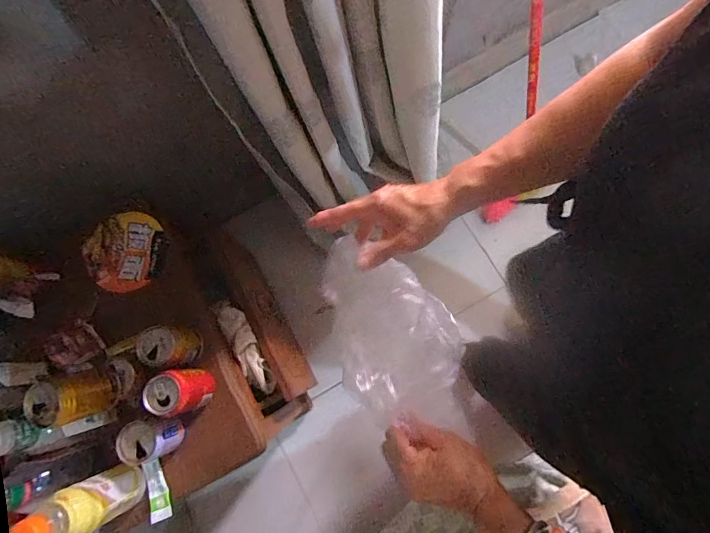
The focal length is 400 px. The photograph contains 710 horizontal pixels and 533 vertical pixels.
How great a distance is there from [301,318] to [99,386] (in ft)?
2.149

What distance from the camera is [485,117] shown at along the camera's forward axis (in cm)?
137.0

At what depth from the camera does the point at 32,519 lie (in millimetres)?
477

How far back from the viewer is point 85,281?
754 millimetres

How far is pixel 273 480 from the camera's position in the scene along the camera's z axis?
3.930 ft

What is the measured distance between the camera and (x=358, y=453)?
49.28 inches

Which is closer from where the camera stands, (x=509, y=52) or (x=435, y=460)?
(x=435, y=460)

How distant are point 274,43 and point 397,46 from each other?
179mm

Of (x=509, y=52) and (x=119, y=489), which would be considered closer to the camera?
(x=119, y=489)

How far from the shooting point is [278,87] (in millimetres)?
643

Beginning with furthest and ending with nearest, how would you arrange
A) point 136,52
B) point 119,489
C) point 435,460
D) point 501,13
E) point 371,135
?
point 501,13, point 371,135, point 136,52, point 119,489, point 435,460

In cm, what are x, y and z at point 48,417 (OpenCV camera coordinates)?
(-39.8, 19.6, 51.3)

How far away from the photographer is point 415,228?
374 millimetres

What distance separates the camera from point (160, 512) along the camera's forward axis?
628 mm

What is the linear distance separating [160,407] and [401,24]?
61.3 centimetres

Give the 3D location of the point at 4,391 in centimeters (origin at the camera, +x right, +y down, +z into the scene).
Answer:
(-52.2, 18.7, 58.9)

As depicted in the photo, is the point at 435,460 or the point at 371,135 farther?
the point at 371,135

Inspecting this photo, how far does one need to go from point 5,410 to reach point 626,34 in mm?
2051

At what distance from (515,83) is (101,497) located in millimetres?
1514

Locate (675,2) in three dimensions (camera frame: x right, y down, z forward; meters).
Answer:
(1.153, -0.949, 1.422)

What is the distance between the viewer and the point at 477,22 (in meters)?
1.072

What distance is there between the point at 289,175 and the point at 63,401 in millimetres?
571

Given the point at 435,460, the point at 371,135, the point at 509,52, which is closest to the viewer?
the point at 435,460
